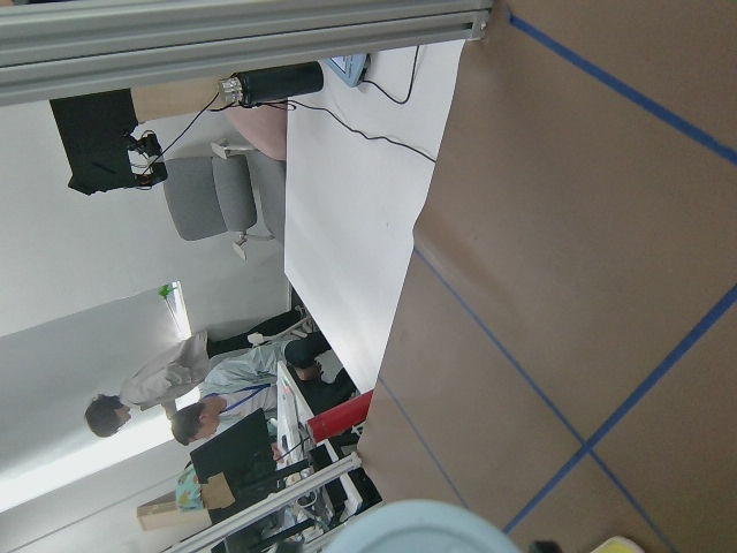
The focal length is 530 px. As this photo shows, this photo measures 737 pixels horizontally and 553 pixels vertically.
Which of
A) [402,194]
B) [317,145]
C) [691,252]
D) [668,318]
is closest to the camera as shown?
[691,252]

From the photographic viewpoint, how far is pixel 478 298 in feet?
2.601

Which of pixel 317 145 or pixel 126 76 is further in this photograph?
pixel 317 145

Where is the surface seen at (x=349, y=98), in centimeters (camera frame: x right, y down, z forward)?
(-4.4, -37.4, 113.0)

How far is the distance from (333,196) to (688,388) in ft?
3.142

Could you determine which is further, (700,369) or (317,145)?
(317,145)

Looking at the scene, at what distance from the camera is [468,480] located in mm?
985

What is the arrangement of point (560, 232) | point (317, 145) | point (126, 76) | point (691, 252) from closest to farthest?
1. point (126, 76)
2. point (691, 252)
3. point (560, 232)
4. point (317, 145)

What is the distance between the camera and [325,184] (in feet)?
4.475

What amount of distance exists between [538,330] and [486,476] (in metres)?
0.357

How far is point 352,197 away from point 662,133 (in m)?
0.834

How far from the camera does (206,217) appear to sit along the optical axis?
9.324 feet

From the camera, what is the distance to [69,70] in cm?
41.2

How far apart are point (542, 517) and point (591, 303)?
40.2cm

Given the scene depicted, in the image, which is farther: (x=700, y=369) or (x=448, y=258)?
(x=448, y=258)

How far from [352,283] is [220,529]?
679 millimetres

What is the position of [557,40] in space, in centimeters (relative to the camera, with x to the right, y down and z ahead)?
(19.1, -23.8, 54.2)

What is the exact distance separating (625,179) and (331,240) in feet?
3.221

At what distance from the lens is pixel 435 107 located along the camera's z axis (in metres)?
0.901

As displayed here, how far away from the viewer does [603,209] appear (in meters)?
0.559

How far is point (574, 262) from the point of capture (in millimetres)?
614

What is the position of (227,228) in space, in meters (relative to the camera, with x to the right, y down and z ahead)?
(-0.786, -0.254, 2.935)

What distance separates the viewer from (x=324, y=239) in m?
1.478
